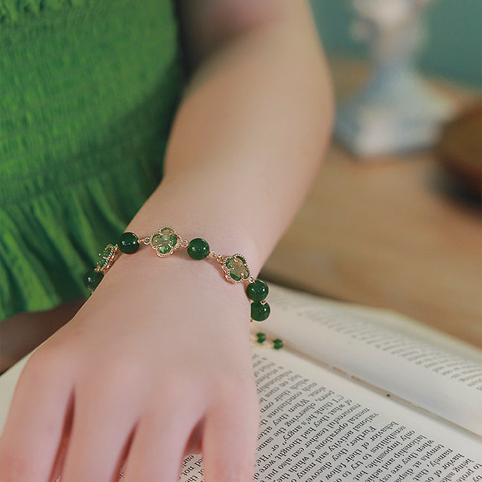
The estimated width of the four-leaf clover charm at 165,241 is 0.011 m.
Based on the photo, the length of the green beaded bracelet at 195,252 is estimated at 0.061 m.
